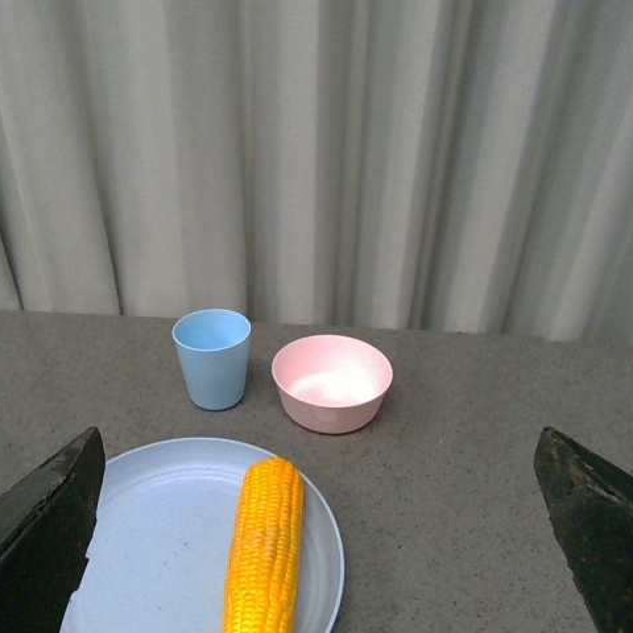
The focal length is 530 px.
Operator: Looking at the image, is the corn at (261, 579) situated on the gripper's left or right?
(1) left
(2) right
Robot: (1) left
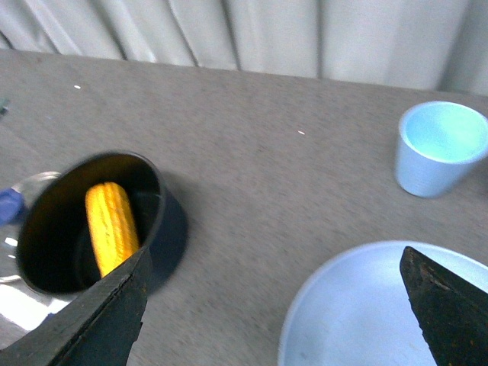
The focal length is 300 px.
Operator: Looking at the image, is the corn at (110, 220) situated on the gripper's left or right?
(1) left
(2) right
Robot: (1) left
